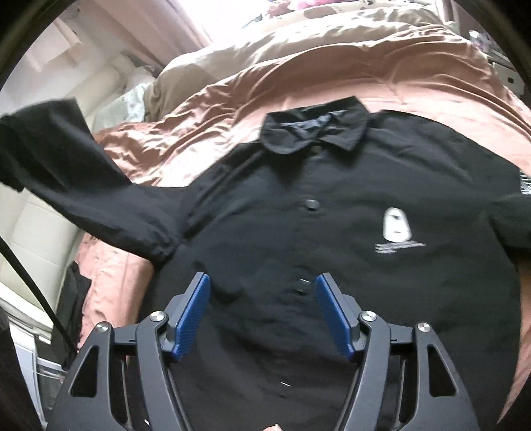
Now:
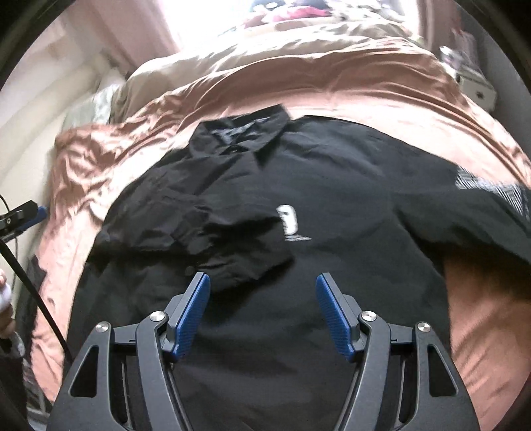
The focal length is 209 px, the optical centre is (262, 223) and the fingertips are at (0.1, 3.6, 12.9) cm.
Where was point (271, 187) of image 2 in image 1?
[369, 189]
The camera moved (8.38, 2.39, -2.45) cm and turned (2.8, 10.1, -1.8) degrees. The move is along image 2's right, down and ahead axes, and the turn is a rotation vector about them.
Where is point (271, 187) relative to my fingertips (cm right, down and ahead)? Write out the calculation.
Match in image 1: (369, 189)
Lens distortion: too large to triangulate
Depth ≈ 27.0 cm
Right of the camera ≈ 1.2 cm
Down from the camera ≈ -4.8 cm
Offset = (right, down, depth) - fingertips = (1.2, -4.8, 27.0) - (0.1, 3.6, 12.9) = (1.1, -8.4, 14.1) cm
Is that point where the fingertips would close? no
